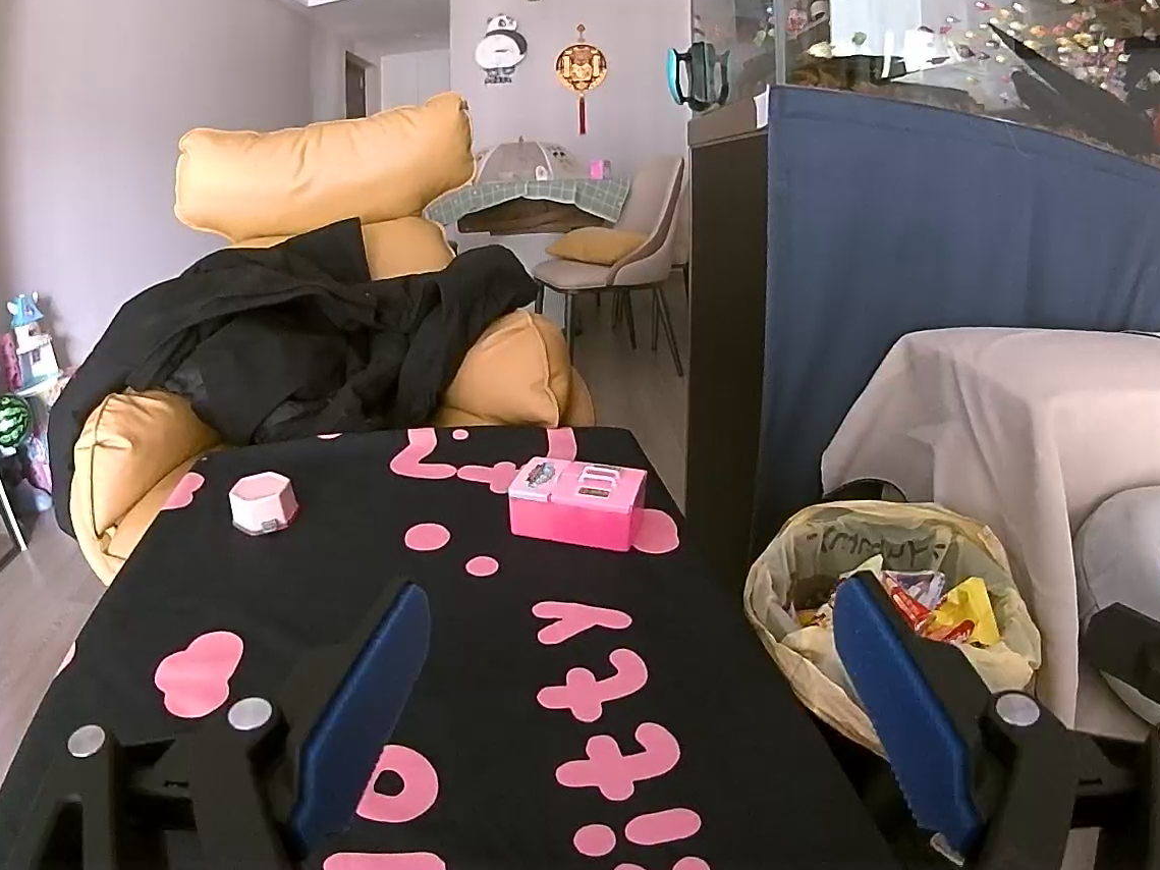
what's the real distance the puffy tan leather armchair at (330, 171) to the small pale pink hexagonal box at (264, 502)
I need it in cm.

~83.5 centimeters

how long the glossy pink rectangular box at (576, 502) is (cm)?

~11.5 centimeters

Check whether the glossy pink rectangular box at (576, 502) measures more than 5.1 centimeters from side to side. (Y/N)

Y

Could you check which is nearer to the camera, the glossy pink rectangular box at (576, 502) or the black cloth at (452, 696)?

The black cloth

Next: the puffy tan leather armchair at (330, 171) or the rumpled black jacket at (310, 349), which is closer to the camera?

The rumpled black jacket

